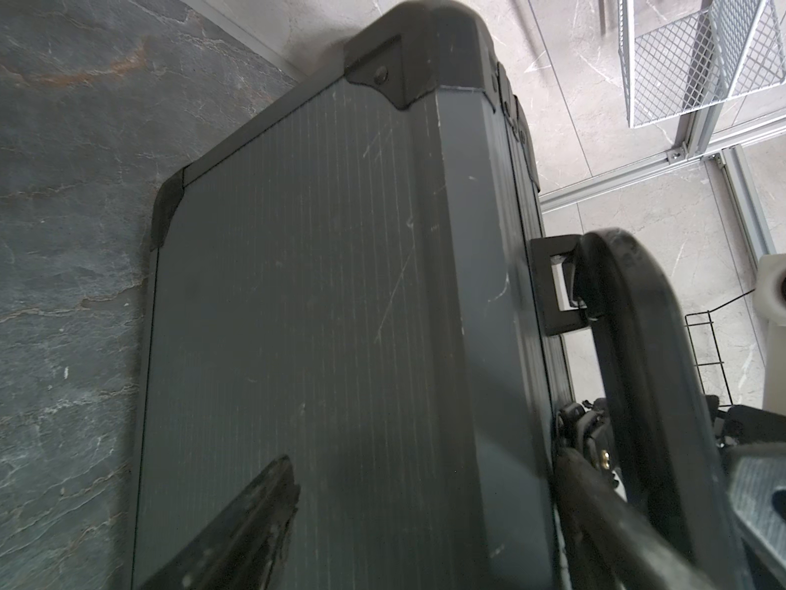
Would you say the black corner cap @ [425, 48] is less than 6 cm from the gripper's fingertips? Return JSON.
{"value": false}

